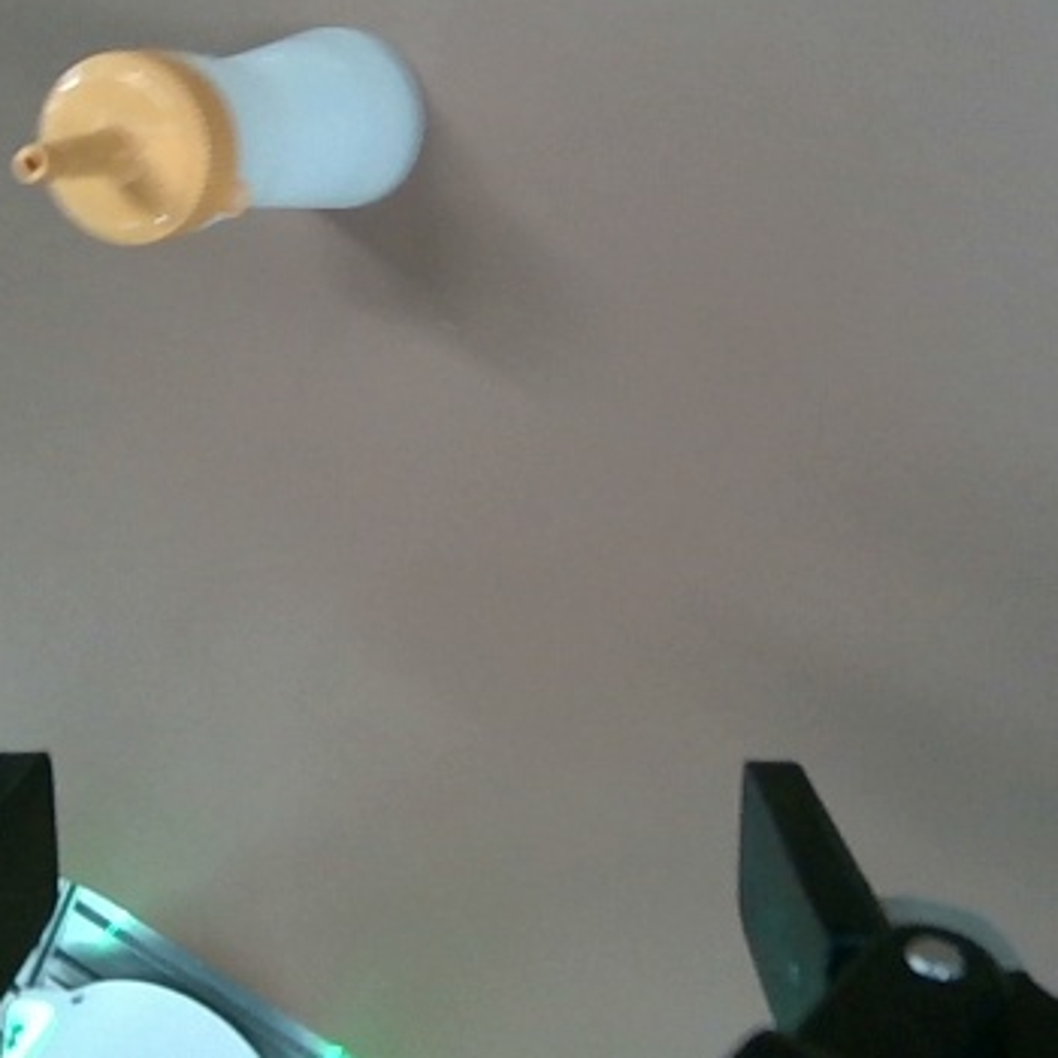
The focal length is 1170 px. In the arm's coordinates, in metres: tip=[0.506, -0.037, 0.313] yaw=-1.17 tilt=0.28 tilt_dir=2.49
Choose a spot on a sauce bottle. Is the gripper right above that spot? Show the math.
Sauce bottle: pixel (237, 143)
Where the gripper would land: (644, 315)
Error right in the image ≈ -0.102 m
Error up in the image ≈ 0.076 m
Image right, in the arm's axes = (cos(yaw), sin(yaw)) = (cos(-1.17), sin(-1.17)) = (0.390, -0.921)
Image up, in the arm's axes = (-sin(yaw), cos(yaw)) = (0.921, 0.390)
Move = error right · image right + error up · image up = -0.102 · (0.390, -0.921) + 0.076 · (0.921, 0.390) = (0.030, 0.124) m
Goal = tip + move = (0.506, -0.037) + (0.030, 0.124) = (0.536, 0.087) m
Distance to move = √(0.030² + 0.124²) = 0.128 m
Lined up (within 0.02 m)? 0.128 ≥ 0.02, so no
